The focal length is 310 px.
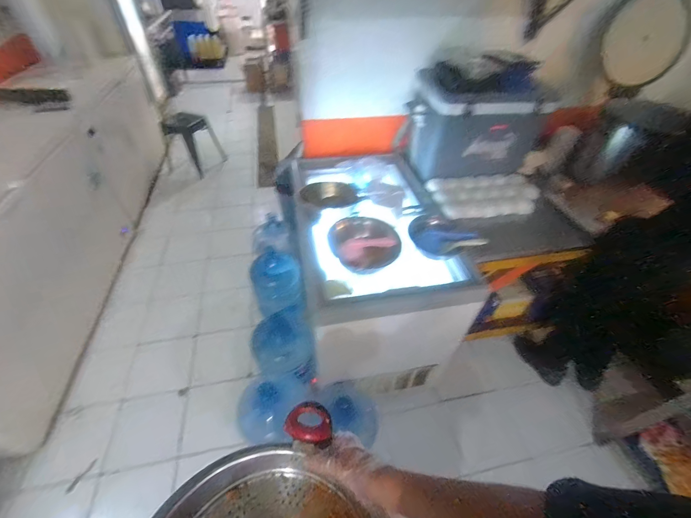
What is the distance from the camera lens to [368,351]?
54.05 inches

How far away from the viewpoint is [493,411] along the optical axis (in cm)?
139.3

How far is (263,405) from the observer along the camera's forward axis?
1280 millimetres

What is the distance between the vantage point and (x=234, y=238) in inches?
105.42

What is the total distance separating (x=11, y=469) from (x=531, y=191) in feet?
8.814

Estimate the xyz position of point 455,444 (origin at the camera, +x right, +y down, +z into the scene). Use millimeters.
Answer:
(503, 848, 1408)

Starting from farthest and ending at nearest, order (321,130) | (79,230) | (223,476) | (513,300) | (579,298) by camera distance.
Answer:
(79,230)
(321,130)
(513,300)
(579,298)
(223,476)

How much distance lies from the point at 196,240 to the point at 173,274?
34.8 cm

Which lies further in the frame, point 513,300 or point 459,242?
point 513,300

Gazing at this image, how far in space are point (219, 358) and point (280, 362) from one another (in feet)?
1.835

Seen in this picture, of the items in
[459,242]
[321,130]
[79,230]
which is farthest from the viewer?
[79,230]

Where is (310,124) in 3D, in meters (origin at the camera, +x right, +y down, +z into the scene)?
(-0.198, -0.760, 1.744)

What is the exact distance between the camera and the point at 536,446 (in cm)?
135.8

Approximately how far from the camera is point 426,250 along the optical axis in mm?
1153

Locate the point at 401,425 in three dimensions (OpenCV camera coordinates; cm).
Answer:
(25.7, 77.0, 142.7)

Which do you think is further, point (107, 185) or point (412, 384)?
point (107, 185)

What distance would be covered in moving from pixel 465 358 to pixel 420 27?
1642mm

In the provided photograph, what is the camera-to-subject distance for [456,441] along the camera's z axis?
55.51 inches

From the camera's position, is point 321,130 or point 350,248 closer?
point 350,248

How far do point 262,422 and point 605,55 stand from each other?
2.397 meters

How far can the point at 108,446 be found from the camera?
141.9cm

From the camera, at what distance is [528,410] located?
1395 millimetres

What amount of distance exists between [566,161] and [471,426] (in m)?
1.482
